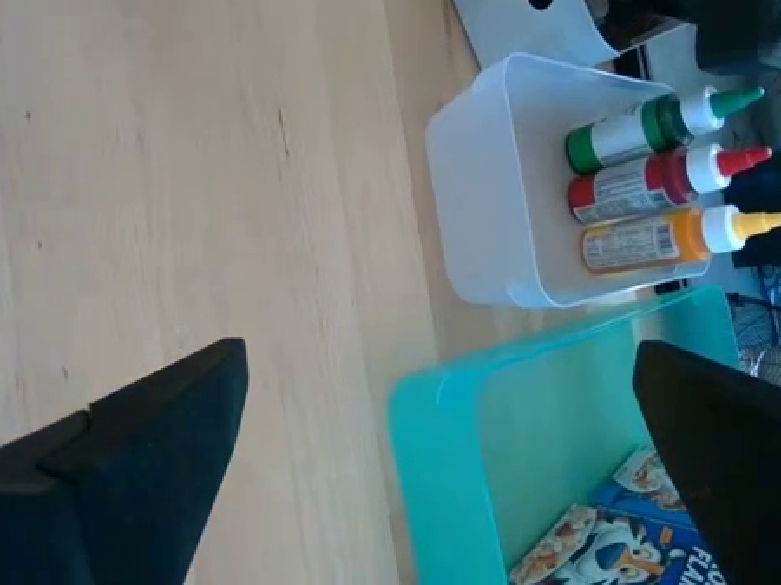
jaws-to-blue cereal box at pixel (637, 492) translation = Right: 14.1 cm, then down: 19.9 cm, then forward: 18.5 cm.
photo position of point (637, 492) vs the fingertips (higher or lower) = Lower.
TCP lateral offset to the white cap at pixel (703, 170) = Right: 16.8 cm.
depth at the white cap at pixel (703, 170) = 32.5 cm.
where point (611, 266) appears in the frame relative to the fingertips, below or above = Above.
